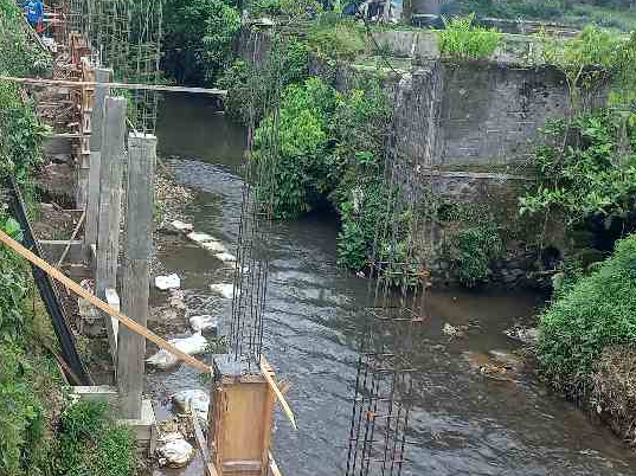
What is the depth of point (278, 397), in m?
4.664
